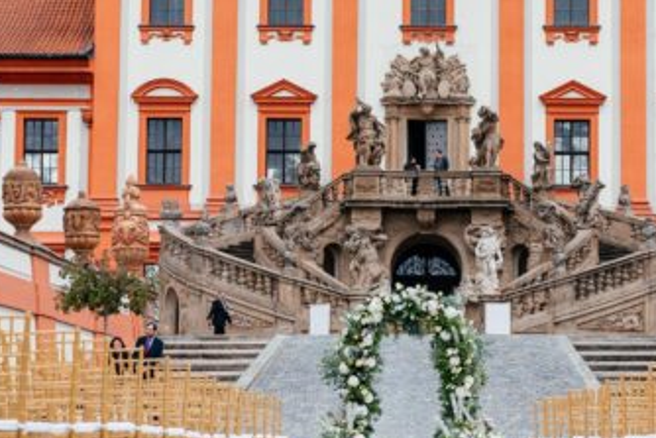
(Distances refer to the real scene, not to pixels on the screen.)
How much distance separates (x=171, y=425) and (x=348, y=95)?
28.4 meters

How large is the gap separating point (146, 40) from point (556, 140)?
9.08 m

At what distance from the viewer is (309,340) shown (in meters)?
29.0

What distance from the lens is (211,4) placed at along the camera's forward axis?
41943 millimetres

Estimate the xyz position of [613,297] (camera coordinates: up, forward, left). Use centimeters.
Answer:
(-129, 3172, -468)

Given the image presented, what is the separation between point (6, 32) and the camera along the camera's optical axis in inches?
1724

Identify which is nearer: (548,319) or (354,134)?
(548,319)

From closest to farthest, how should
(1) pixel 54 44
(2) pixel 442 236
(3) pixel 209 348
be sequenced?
1. (3) pixel 209 348
2. (2) pixel 442 236
3. (1) pixel 54 44

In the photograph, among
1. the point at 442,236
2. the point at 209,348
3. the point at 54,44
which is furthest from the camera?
the point at 54,44

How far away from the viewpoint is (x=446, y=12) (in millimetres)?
41834

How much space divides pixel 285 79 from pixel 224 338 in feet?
40.4

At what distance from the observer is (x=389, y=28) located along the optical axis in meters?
41.9

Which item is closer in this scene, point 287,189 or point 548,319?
point 548,319

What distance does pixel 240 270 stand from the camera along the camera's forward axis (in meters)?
32.1

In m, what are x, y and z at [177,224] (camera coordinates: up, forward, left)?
(-0.11, 35.70, 2.74)

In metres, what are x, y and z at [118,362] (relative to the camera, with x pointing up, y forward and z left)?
(-0.92, 12.50, 1.33)

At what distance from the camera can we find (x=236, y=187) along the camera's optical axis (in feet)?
135

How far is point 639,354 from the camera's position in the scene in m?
28.2

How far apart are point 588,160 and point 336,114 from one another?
5442mm

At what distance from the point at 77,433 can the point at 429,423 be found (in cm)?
1128

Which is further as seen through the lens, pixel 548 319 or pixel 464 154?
pixel 464 154

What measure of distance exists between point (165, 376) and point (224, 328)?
18285mm

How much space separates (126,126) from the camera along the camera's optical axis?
41912 mm
